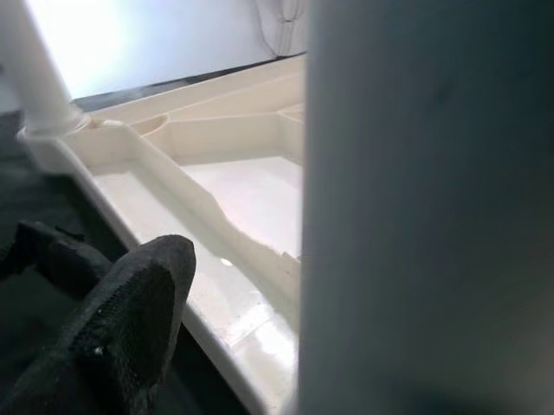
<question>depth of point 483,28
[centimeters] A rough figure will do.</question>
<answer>About 8 cm from the camera.</answer>
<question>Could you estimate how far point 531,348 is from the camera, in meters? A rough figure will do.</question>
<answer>Roughly 0.09 m.</answer>
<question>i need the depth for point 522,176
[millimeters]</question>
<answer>I'd estimate 77 mm.</answer>
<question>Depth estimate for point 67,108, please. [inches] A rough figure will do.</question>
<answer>Approximately 12 in.</answer>
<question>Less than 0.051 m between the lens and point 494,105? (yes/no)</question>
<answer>No.</answer>
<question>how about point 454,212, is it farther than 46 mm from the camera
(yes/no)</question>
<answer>Yes.</answer>
